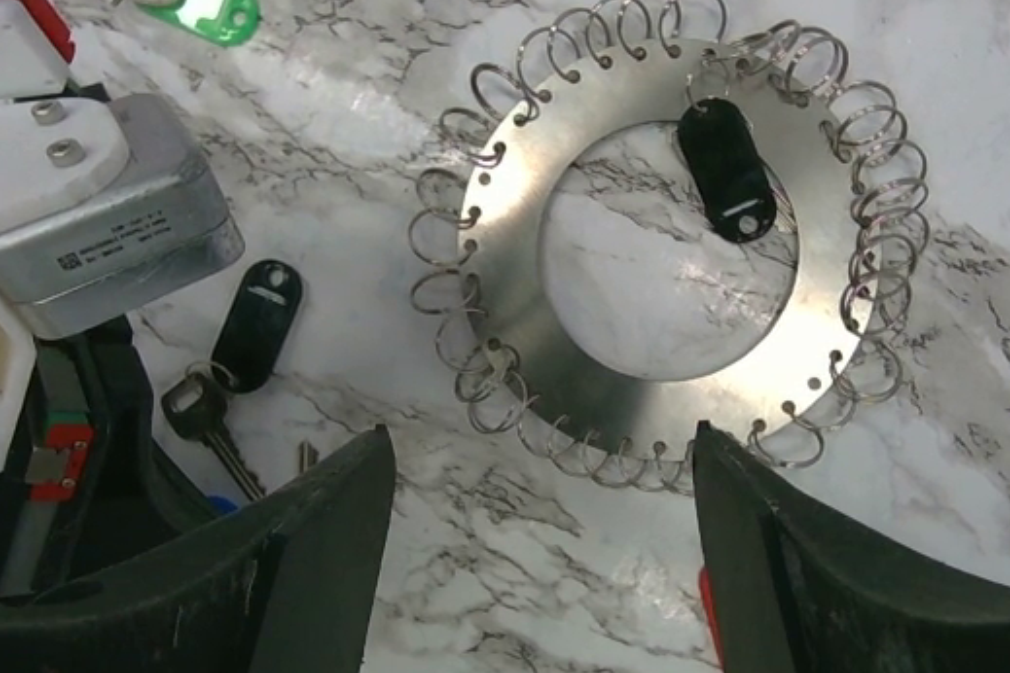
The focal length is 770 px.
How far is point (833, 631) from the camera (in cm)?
7.0
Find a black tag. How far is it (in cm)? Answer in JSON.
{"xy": [713, 129], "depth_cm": 24.9}
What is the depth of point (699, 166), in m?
0.253
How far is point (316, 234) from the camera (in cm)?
26.7
